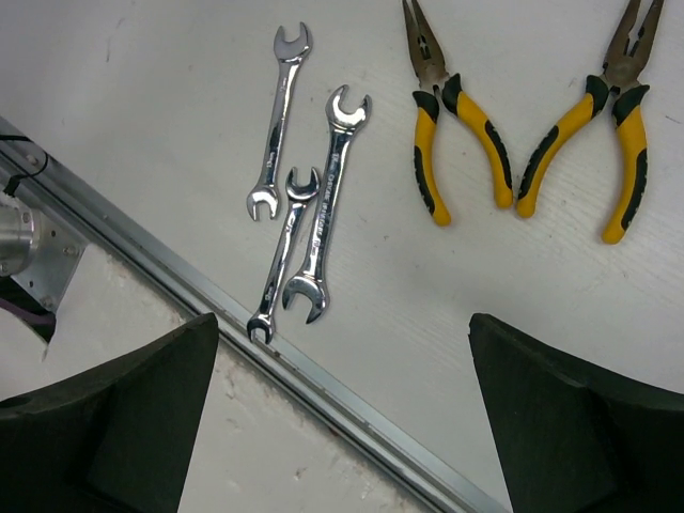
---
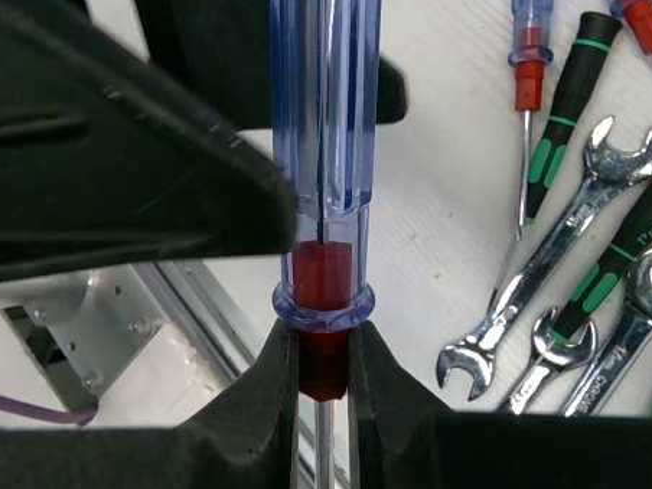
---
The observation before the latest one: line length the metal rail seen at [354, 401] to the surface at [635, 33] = 12.2 inches
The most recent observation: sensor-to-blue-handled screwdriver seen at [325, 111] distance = 4.2 inches
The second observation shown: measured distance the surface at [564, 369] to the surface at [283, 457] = 8.8 inches
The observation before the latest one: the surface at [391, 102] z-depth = 12.1 inches
